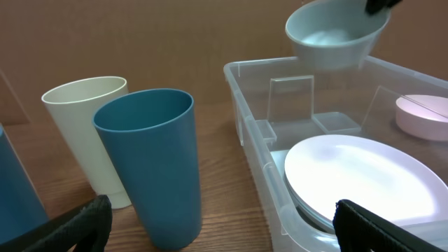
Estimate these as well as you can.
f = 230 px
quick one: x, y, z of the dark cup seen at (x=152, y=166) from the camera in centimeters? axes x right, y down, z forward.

(-6.0, 3.3, 19.0)

